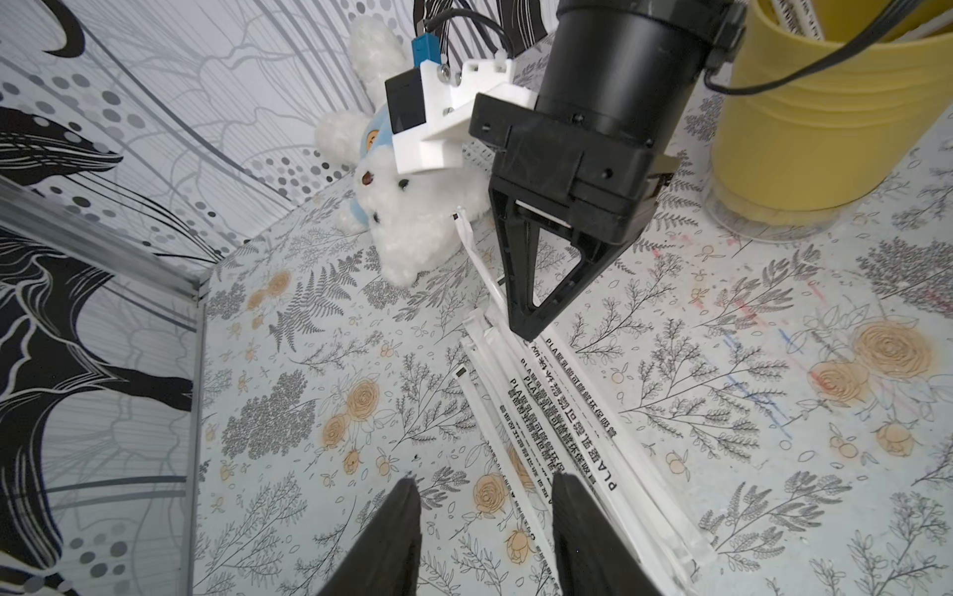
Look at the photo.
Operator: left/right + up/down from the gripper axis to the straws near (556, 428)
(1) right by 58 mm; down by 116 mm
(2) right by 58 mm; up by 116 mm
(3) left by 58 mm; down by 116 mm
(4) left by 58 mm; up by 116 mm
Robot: (1)
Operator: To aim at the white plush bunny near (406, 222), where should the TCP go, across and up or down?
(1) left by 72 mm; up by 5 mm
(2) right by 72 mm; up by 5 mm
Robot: (1)
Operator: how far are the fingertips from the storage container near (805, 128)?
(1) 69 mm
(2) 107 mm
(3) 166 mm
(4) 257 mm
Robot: (4)
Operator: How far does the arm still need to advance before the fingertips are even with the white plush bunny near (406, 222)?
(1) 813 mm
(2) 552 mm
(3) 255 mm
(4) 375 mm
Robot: (3)
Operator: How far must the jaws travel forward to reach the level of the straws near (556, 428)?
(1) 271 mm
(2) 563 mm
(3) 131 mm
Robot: (3)
